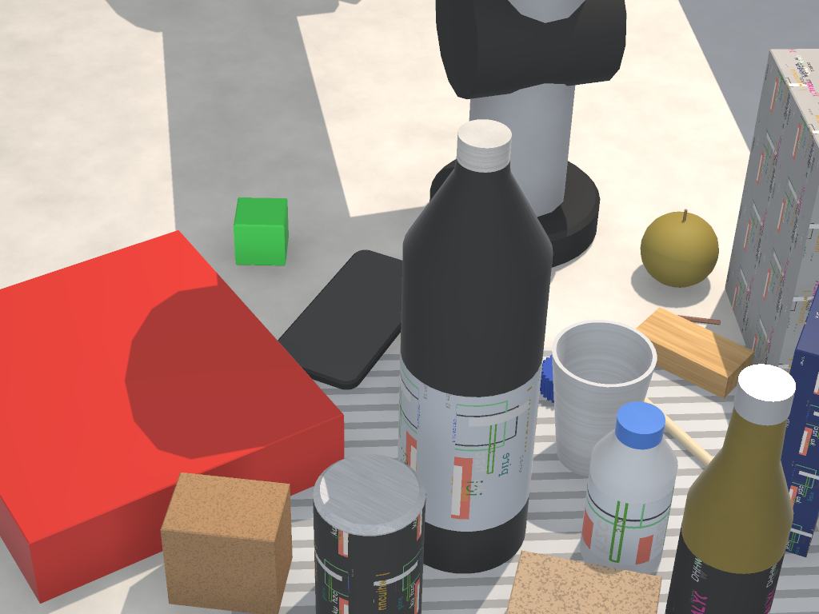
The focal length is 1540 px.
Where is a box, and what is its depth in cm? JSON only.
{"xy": [227, 544], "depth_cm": 94.4}
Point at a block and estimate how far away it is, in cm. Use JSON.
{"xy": [696, 352], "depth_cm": 116.2}
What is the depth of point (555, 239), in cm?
125.5
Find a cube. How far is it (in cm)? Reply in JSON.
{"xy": [261, 231], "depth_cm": 124.9}
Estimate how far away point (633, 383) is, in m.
1.02
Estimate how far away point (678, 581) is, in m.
0.90
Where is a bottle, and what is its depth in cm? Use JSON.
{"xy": [738, 508], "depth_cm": 84.4}
